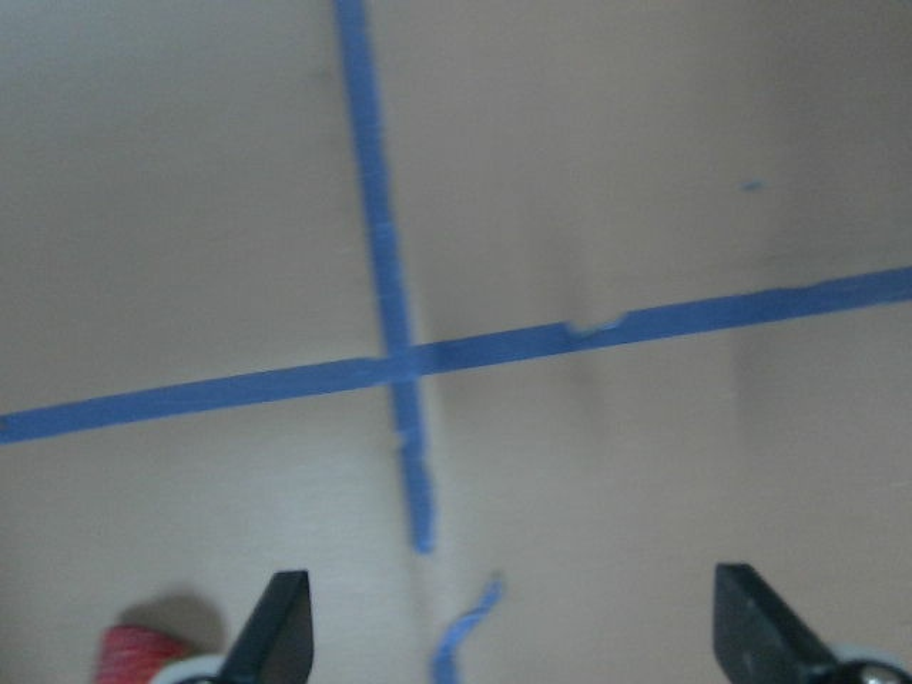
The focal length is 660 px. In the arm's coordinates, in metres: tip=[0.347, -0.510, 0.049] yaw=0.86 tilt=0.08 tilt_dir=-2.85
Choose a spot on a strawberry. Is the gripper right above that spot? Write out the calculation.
Strawberry: pixel (134, 651)
Where the gripper would land: (508, 511)
Error right in the picture: about -0.125 m
Error up in the picture: about -0.046 m
Picture right, in the arm's axes = (cos(yaw), sin(yaw)) = (cos(0.86), sin(0.86)) = (0.652, 0.758)
Picture up, in the arm's axes = (-sin(yaw), cos(yaw)) = (-0.758, 0.652)
Move = error right * picture right + error up * picture up = -0.125 * (0.652, 0.758) + (-0.046) * (-0.758, 0.652) = (-0.047, -0.125) m
Goal = tip + move = (0.347, -0.510) + (-0.047, -0.125) = (0.300, -0.635) m
Distance to move = sqrt((-0.047)^2 + (-0.125)^2) = 0.134 m
Lined up (within 0.02 m)? 0.134 >= 0.02, so no
